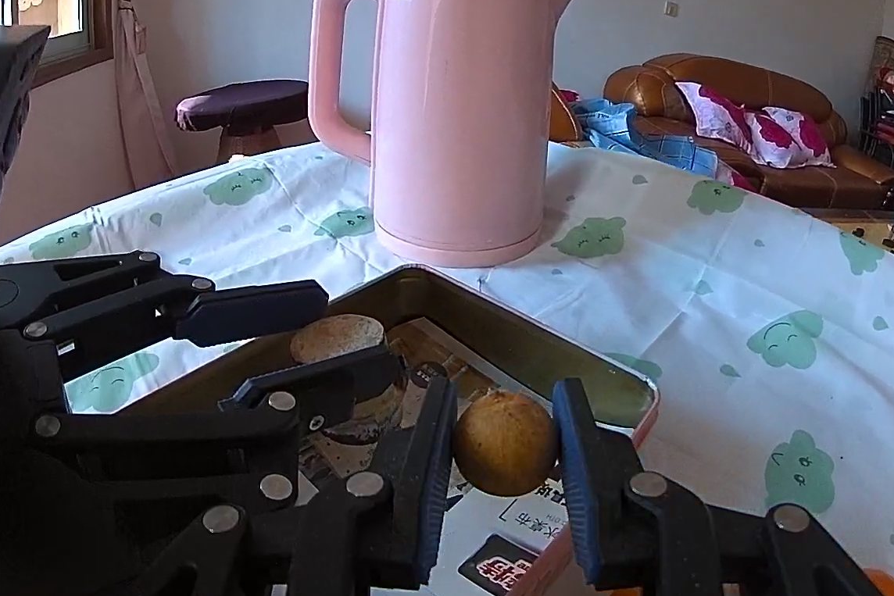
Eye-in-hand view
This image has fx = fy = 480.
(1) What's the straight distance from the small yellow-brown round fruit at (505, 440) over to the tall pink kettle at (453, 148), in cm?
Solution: 24.6 centimetres.
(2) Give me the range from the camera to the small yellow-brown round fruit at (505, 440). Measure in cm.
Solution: 9.9 centimetres.
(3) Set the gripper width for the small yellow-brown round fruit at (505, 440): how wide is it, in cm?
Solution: 2.3 centimetres.
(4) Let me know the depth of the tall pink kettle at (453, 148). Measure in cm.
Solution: 31.3 centimetres.
